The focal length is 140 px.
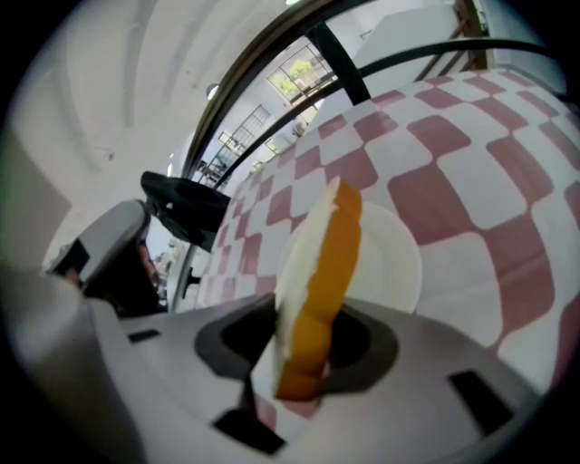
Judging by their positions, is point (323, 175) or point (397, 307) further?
point (323, 175)

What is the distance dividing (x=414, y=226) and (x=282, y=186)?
245 mm

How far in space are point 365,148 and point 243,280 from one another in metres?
0.305

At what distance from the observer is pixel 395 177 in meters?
0.127

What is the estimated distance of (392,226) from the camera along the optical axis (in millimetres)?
109

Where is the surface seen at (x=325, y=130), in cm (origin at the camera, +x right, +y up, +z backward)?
(7.4, 22.4, -26.8)

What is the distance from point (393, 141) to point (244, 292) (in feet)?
1.096

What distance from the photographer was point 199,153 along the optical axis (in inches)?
21.19

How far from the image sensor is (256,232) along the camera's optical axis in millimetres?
278

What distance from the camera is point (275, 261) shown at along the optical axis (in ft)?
0.663

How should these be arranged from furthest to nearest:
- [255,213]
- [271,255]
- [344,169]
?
[255,213]
[271,255]
[344,169]

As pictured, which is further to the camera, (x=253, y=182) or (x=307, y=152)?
(x=253, y=182)

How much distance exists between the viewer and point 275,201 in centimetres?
27.8

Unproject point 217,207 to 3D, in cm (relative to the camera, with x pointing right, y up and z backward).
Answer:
(-33.9, 9.5, -56.4)

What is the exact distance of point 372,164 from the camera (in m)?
0.154

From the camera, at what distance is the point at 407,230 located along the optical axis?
9.8 cm

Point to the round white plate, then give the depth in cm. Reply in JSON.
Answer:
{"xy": [392, 262], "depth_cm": 10.0}
